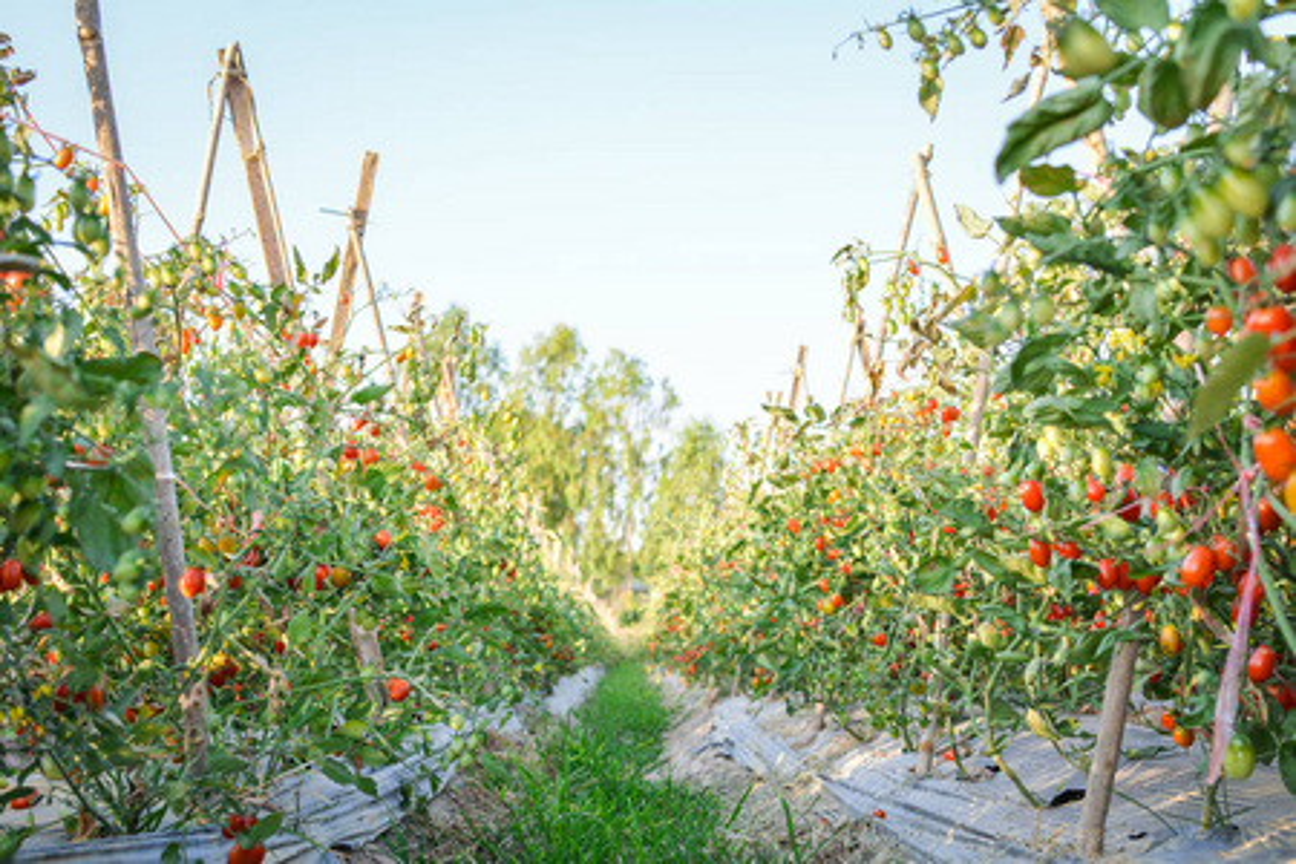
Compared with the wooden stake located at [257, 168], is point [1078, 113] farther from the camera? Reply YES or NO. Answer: NO
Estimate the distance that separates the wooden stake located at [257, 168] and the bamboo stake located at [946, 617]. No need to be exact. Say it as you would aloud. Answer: two hundred one centimetres
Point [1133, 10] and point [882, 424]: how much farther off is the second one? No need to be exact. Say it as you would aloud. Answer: one hundred eighty centimetres
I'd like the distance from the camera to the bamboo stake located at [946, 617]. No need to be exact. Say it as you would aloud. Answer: two hundred seventy-nine centimetres
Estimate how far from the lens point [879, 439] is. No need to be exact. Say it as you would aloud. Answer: three hundred thirteen centimetres
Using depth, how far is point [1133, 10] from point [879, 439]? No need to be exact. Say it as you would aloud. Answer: one hundred eighty-four centimetres
